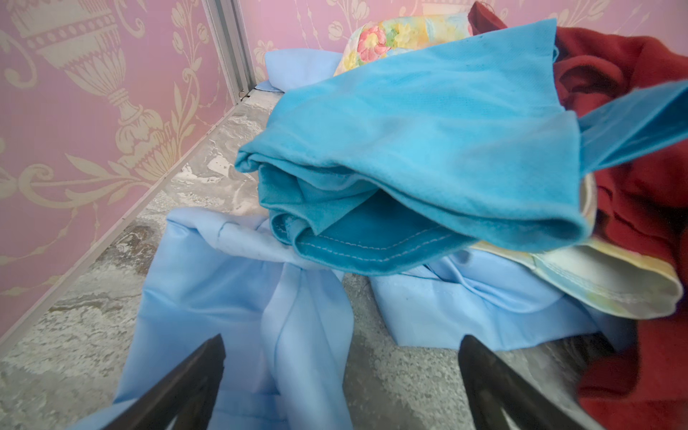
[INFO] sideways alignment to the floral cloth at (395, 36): right 7.0 cm
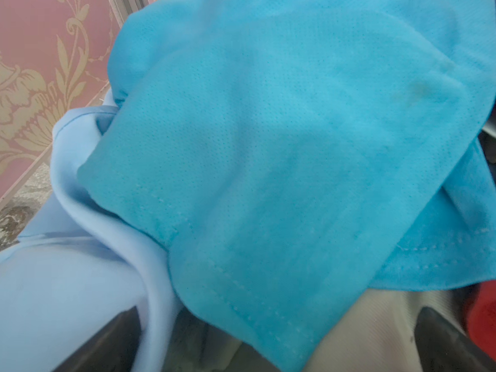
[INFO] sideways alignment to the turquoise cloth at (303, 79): right 1.2 cm
